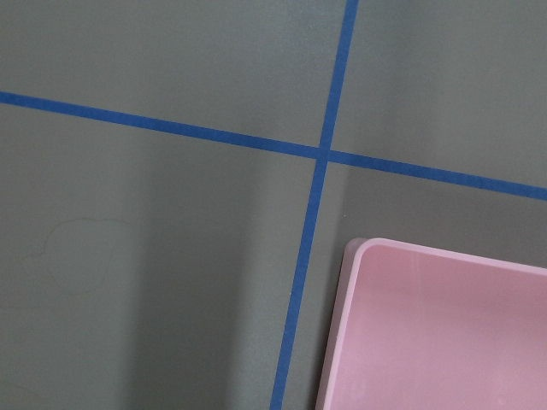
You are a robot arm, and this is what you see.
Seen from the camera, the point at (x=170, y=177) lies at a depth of 35 cm.
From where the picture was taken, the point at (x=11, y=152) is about 35 cm away.
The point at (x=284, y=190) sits 34 cm from the camera.
